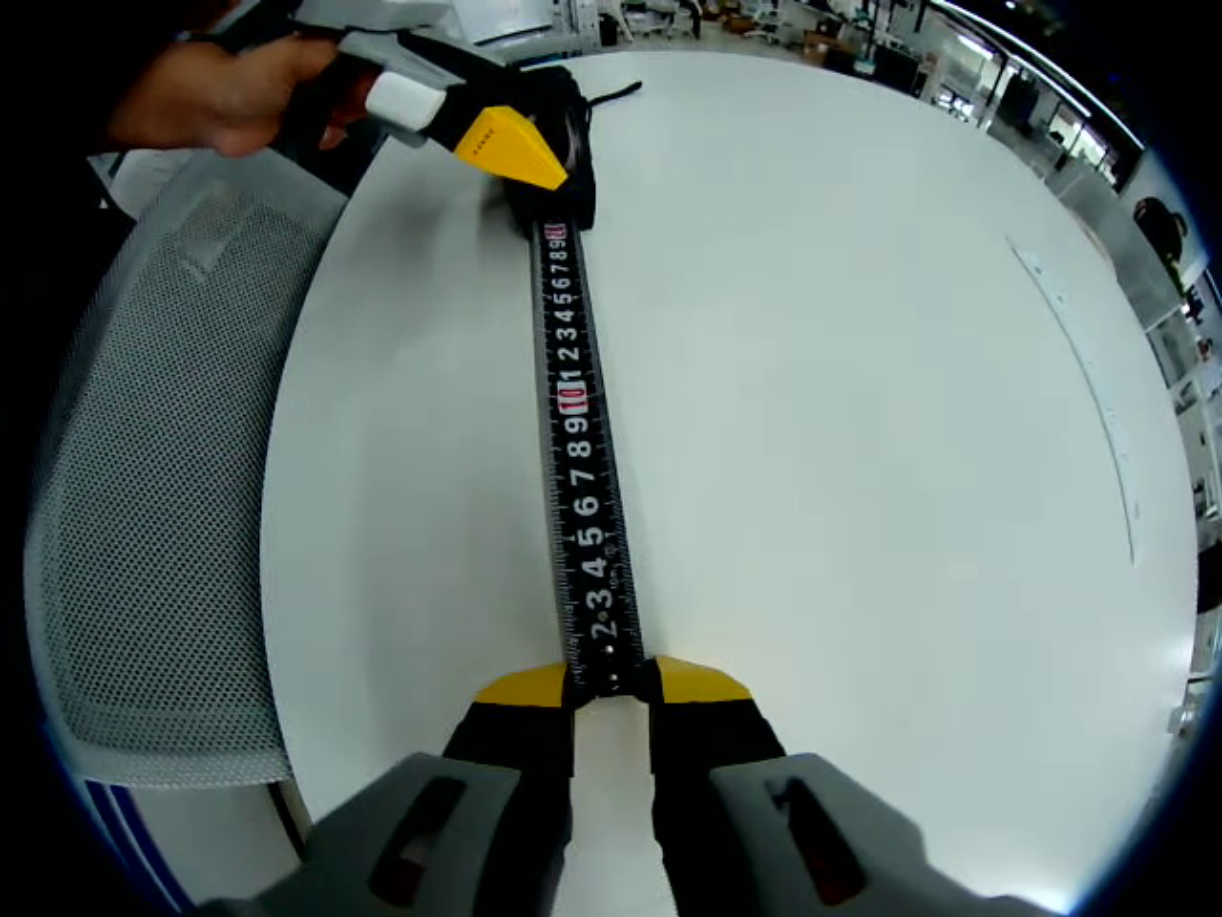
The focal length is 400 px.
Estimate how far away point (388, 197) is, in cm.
22.1
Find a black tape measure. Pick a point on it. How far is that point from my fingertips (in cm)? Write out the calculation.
Where the fingertips would meet: at (630, 657), depth ≈ 12.5 cm
Black tape measure: at (596, 597), depth ≈ 11.7 cm
Forward = object depth - fingertip depth = 11.7 - 12.5 = -0.8 cm
Right of the fingertips ≈ -1.1 cm
Down from the fingertips ≈ -2.4 cm
Straight-line distance = √(forward² + right² + down²) = √((-0.8)² + (-1.1)² + (-2.4)²) = 2.8 cm
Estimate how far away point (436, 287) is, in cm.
18.0
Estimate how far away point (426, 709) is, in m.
0.123
